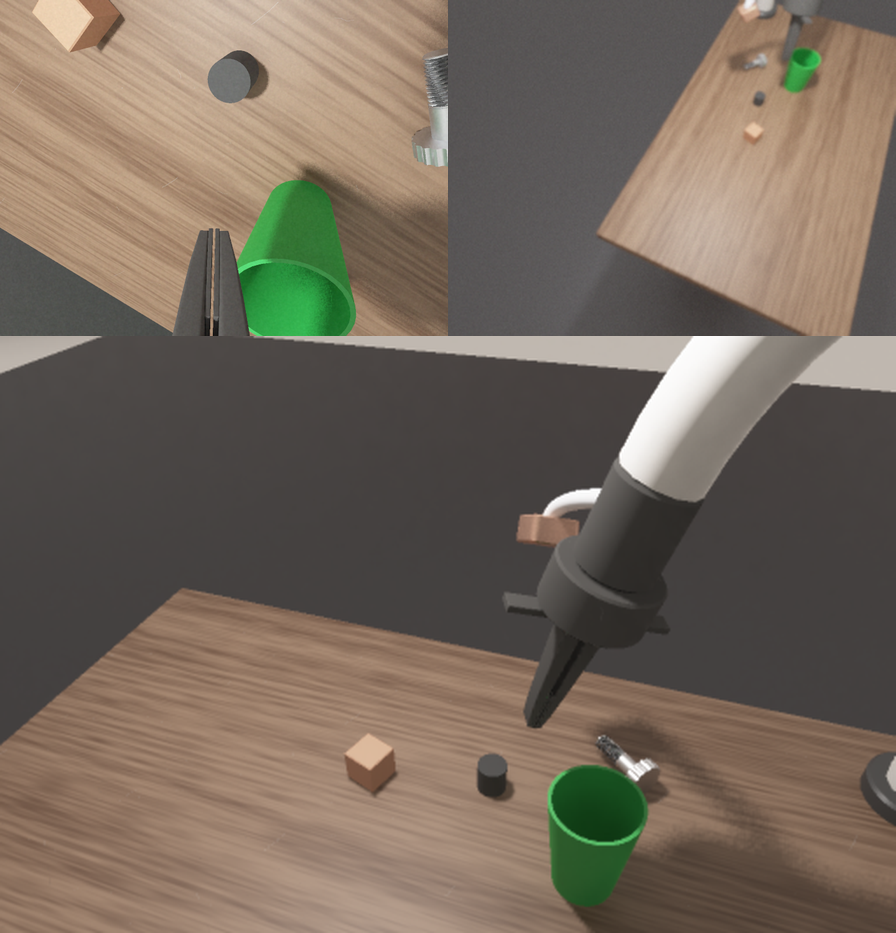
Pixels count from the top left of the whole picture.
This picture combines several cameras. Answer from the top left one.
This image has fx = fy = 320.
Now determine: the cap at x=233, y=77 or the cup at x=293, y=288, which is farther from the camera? The cup, it's more distant.
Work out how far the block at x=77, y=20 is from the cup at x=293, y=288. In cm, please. Somewhere around 24.3 centimetres.
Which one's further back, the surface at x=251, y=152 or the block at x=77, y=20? The surface at x=251, y=152 is further away.
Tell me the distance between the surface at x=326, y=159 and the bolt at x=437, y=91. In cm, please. Somewhere around 8.7 centimetres.
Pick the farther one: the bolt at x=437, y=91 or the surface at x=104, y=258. My answer is the surface at x=104, y=258.
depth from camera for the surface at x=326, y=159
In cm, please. It's about 25.0 centimetres away.
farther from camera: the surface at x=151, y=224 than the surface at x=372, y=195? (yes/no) yes
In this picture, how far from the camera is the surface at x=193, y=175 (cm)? Close to 29.2 centimetres.
